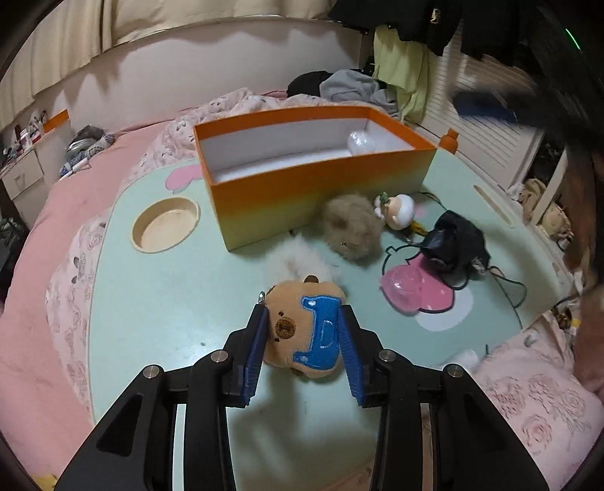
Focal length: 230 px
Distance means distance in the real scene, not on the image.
measured distance the spot at pixel x=322, y=82 to the spot at pixel x=216, y=374 - 53.3 in
measured distance the spot at pixel x=355, y=149 to the spot at pixel x=307, y=240 - 7.1 in
measured distance the spot at pixel x=261, y=89 to the spot at pixel x=330, y=200 - 52.6 in
